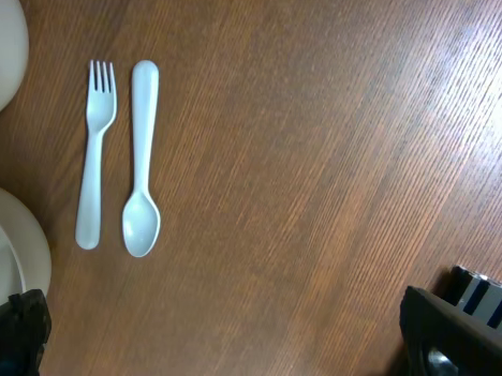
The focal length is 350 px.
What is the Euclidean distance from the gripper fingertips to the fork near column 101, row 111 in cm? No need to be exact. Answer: 24 centimetres
